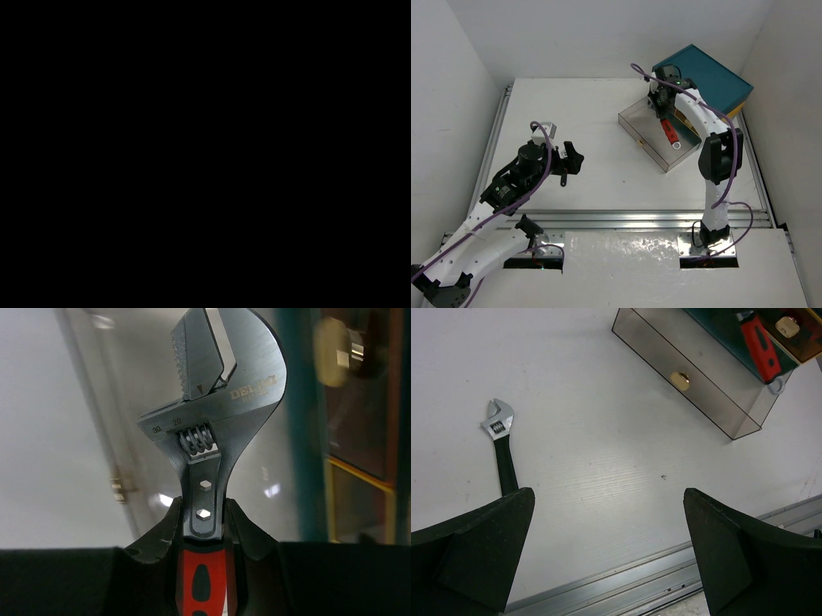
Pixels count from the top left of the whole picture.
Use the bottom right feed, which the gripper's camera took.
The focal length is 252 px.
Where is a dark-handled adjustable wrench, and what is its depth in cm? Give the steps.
Location: (499, 439)
Edges: (496, 398), (501, 491)
Span in the image = √((501 − 496)² + (491 − 398)²) = 93 px
Physical span ≈ 13.6 cm
Depth = focal length × physical span / span in the image = 252 × 13.6 / 93 = 36.9 cm
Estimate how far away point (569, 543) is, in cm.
36.0
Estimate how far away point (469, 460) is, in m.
0.344
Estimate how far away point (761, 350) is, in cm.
38.2
